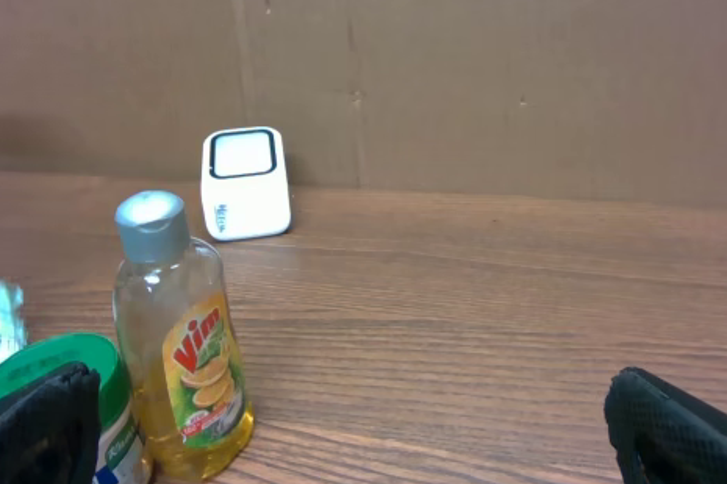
Operator: When the yellow bottle at (177, 342) is dragged toward the photo's centre, which side of it trails, right or left?
Robot: Left.
Operator: To slide the yellow bottle at (177, 342) toward the centre of the photo, which side of it should I push, right or left?
Robot: Left.
